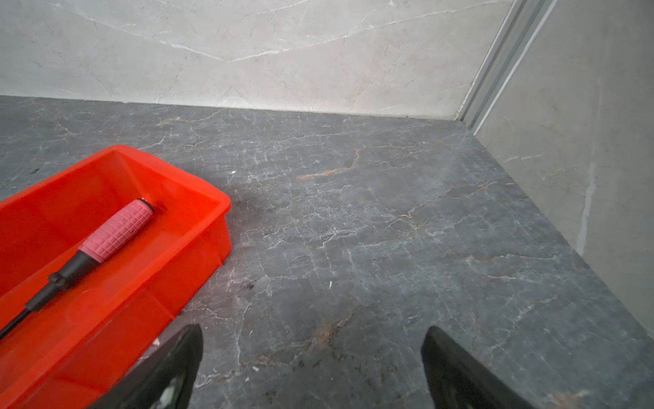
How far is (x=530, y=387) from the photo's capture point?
0.157 meters

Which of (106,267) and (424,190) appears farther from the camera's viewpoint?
(424,190)

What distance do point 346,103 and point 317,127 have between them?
0.095m

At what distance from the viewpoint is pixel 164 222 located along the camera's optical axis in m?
0.221

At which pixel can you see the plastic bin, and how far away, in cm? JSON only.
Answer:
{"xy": [209, 240], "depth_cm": 17.1}

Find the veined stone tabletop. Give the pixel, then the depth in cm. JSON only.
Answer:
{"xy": [389, 248], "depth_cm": 22.5}

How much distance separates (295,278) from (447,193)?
21.1 centimetres

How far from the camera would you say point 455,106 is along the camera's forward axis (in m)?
0.422

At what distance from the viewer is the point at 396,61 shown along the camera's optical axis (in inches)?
14.85

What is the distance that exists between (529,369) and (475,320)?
0.129 ft

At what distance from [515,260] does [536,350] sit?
0.255 ft

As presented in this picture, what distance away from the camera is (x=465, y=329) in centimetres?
17.9

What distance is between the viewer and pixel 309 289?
193mm

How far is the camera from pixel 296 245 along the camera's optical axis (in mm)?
221

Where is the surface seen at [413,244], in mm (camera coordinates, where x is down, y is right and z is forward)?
(39, 97, 229)

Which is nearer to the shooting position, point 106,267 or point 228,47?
point 106,267

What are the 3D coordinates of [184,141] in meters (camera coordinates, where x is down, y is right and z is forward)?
(-0.081, -0.185, 0.322)

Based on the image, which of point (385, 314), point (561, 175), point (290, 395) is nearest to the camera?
point (290, 395)

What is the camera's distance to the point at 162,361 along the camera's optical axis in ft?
0.234
